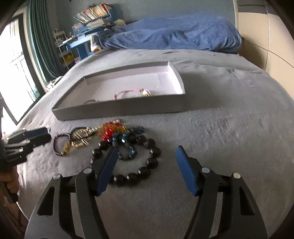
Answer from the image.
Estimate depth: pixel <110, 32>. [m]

0.935

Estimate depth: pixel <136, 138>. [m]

0.156

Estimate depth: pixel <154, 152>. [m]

0.135

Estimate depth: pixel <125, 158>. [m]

0.139

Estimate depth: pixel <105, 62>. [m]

0.575

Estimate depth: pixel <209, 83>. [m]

0.259

